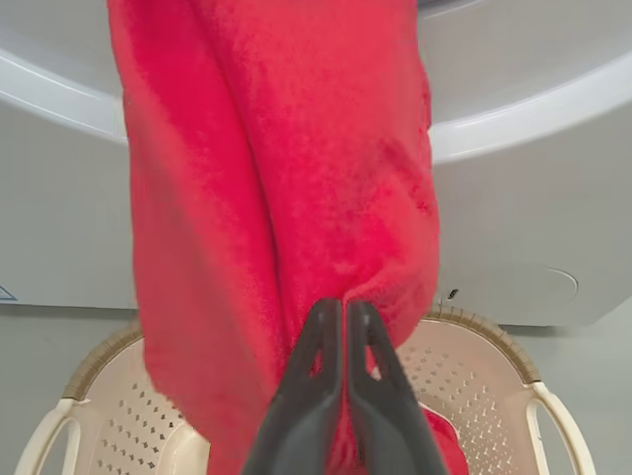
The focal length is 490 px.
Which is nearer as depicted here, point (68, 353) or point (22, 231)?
point (22, 231)

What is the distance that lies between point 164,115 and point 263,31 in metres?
0.031

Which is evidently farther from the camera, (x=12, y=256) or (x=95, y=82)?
(x=12, y=256)

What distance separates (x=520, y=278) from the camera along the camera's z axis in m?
0.349

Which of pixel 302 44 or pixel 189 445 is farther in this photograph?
pixel 189 445

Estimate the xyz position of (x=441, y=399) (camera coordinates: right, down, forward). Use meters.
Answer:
(0.088, 0.113, 0.338)

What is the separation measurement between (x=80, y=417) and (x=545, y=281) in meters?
0.317

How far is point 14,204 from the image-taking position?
28.7 cm

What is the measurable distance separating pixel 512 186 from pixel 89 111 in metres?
0.215

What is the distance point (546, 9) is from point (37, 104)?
0.224m

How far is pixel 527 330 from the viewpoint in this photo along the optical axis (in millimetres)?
450

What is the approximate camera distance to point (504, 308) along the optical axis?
1.294 ft

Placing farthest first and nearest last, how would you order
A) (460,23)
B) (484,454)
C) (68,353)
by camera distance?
1. (68,353)
2. (484,454)
3. (460,23)

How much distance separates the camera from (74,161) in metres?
0.253

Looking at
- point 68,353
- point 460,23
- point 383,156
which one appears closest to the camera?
point 383,156

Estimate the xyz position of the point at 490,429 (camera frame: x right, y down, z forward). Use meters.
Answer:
(0.110, 0.121, 0.302)

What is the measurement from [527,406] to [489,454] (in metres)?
0.051

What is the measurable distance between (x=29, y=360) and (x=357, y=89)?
41.0 cm

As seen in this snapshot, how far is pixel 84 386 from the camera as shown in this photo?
283 millimetres

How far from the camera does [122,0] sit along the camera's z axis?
0.126 m

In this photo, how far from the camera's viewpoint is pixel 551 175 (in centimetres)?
24.9

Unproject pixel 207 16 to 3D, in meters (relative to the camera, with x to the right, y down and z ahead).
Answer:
(-0.026, -0.054, 0.122)

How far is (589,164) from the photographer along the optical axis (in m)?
0.242
